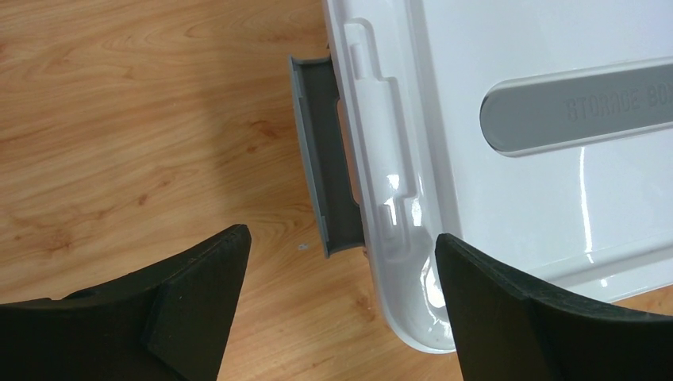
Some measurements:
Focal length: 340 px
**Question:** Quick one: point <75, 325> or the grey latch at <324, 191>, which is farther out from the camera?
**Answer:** the grey latch at <324, 191>

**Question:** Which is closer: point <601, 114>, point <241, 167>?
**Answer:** point <601, 114>

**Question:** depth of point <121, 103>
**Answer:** 0.269 m

